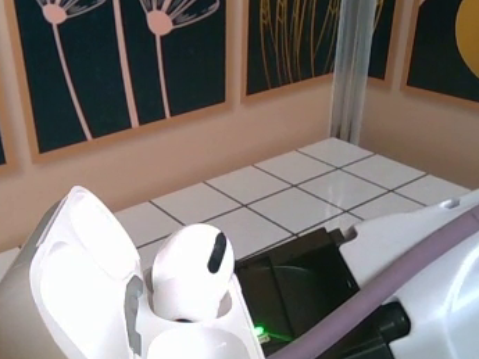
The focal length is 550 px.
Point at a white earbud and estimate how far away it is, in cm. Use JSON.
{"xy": [192, 269], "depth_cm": 9.7}
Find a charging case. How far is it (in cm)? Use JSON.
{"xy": [78, 348], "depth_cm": 6.5}
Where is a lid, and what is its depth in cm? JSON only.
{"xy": [85, 273], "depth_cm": 8.3}
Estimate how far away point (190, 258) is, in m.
0.10
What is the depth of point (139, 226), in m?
0.75
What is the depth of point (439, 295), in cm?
16.0
